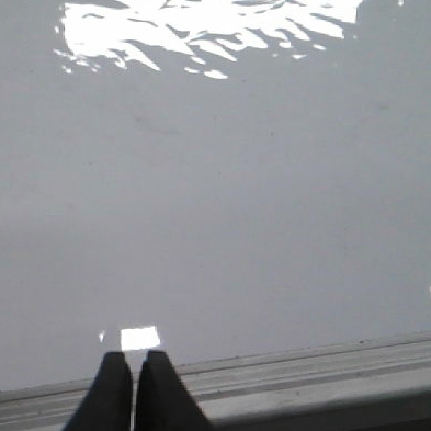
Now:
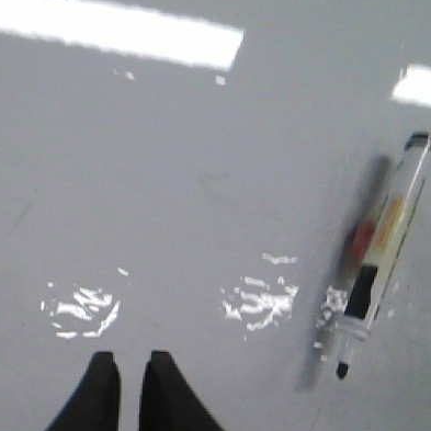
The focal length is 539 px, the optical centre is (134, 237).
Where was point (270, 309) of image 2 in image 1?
out of view
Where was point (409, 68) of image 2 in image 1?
out of view
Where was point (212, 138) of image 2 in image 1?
out of view
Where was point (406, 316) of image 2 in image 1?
out of view
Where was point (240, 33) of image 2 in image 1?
out of view
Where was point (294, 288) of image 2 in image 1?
out of view
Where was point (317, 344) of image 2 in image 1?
out of view
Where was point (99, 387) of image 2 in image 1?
on the gripper
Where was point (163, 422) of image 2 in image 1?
on the gripper
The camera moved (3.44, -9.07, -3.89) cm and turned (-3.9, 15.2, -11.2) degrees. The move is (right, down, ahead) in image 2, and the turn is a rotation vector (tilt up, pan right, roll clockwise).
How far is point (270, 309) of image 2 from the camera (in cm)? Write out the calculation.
Same point in image 1: out of view, so can't triangulate
Depth ≈ 27.5 cm
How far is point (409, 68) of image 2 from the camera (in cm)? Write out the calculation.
Same point in image 1: out of view, so can't triangulate
Depth ≈ 32.3 cm
